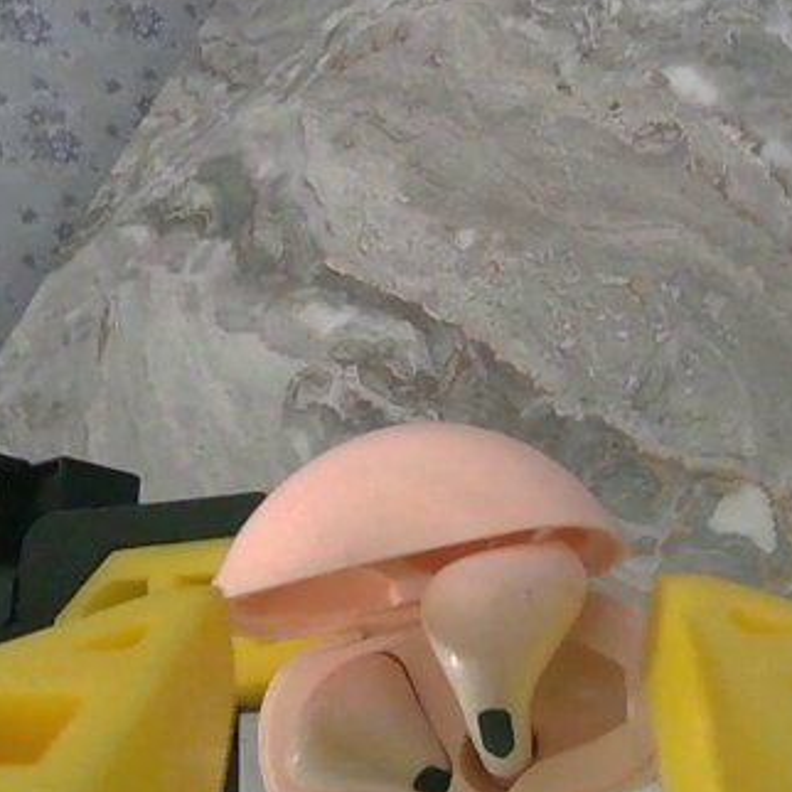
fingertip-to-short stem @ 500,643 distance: 0.6 centimetres.
